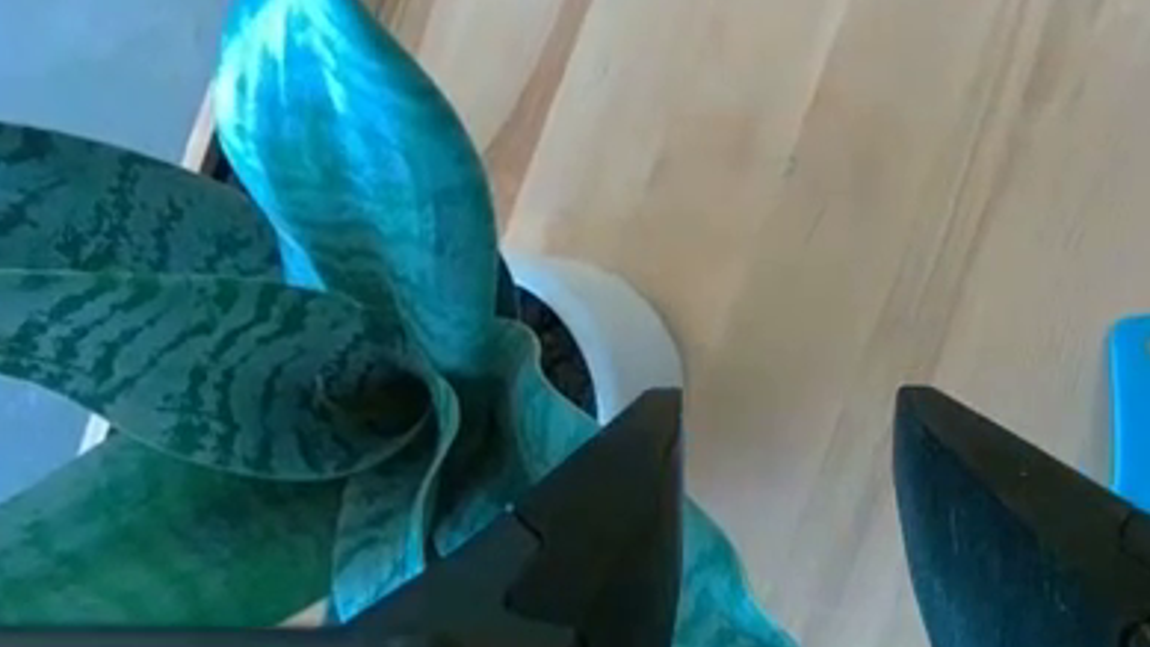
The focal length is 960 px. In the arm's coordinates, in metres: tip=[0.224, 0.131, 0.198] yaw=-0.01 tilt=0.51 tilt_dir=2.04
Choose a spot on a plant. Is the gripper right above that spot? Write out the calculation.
Plant: at (282, 338)
Going straight down, the gripper lands at: (908, 390)
Error right in the image ≈ -0.118 m
Error up in the image ≈ 0.014 m
Image right, in the arm's axes = (cos(yaw), sin(yaw)) = (cos(-0.01), sin(-0.01)) = (1.000, -0.010)
Image up, in the arm's axes = (-sin(yaw), cos(yaw)) = (0.010, 1.000)
Move = error right × image right + error up × image up = -0.118 × (1.000, -0.010) + 0.014 × (0.010, 1.000) = (-0.118, 0.015) m
Goal = tip + move = (0.224, 0.131) + (-0.118, 0.015) = (0.106, 0.146) m
Distance to move = √((-0.118)² + 0.015²) = 0.119 m
Lined up (within 0.02 m)? 0.119 ≥ 0.02, so no
